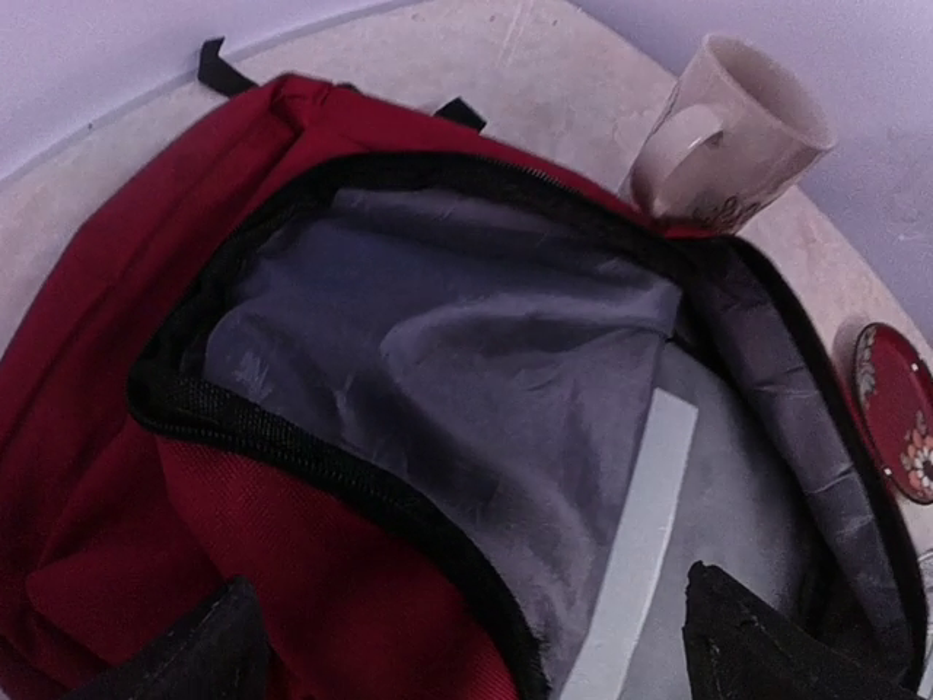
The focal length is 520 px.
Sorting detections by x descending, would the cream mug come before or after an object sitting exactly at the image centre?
Before
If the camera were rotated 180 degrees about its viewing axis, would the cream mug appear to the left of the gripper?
Yes
